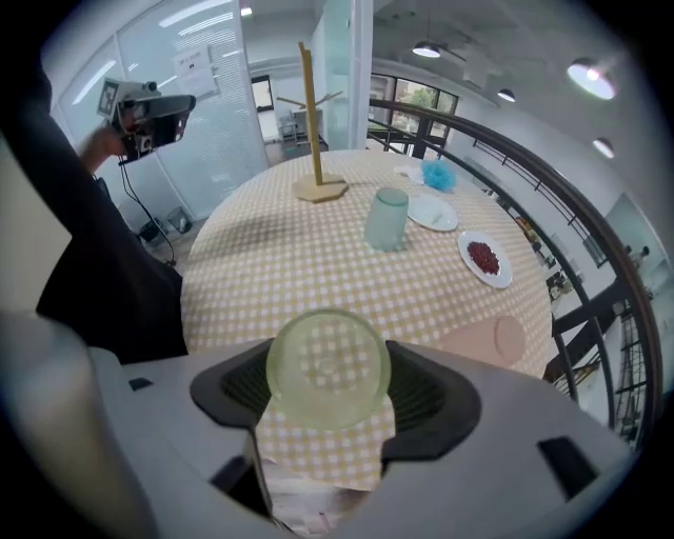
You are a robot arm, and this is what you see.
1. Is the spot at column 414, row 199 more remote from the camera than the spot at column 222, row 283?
yep
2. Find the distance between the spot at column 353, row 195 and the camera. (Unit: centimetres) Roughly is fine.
roughly 41 centimetres
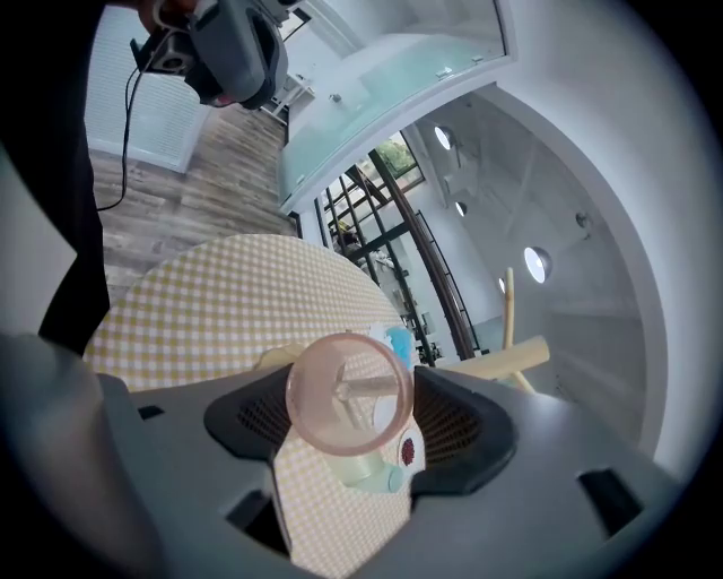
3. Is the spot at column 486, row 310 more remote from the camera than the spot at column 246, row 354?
yep
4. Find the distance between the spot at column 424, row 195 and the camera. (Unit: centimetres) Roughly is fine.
roughly 609 centimetres
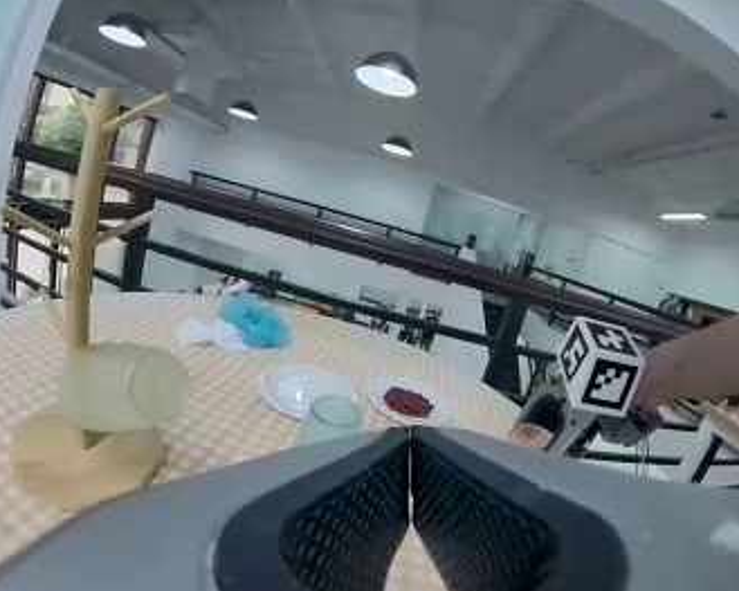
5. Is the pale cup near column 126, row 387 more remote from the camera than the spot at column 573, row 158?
nope
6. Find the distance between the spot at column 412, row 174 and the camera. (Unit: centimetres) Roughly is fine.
roughly 613 centimetres
